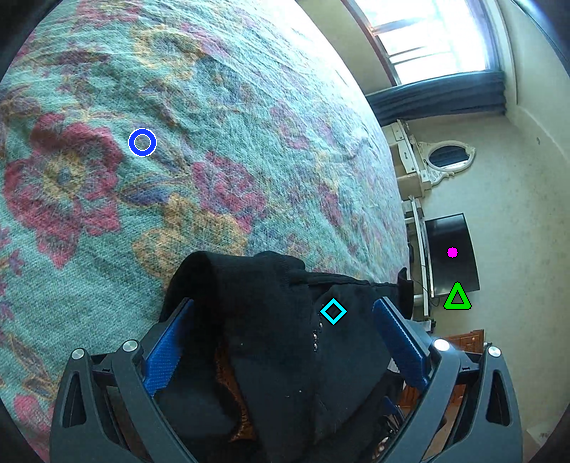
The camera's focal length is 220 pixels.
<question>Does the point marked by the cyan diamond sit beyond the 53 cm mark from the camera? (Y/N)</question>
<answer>N</answer>
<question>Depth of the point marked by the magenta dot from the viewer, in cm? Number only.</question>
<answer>166.7</answer>
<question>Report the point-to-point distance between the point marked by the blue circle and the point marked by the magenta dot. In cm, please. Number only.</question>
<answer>232.5</answer>
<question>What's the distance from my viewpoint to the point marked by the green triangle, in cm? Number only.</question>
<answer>162.7</answer>
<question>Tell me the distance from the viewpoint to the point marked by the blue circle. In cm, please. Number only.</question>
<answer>10.0</answer>
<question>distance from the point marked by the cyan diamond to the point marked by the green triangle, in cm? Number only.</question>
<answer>221.7</answer>
